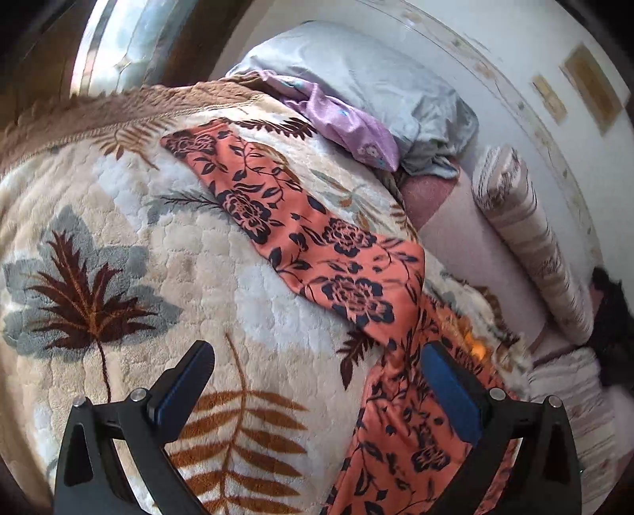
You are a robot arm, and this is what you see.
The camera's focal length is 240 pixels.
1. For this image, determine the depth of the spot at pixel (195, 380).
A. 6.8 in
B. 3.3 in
B
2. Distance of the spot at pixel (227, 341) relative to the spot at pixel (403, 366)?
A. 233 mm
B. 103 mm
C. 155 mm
C
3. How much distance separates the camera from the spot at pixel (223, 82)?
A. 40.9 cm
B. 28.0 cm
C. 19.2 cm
A
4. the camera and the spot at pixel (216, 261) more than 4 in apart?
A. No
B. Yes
B
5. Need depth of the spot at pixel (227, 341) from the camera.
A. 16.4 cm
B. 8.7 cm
A
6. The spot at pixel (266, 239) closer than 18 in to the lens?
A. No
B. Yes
B
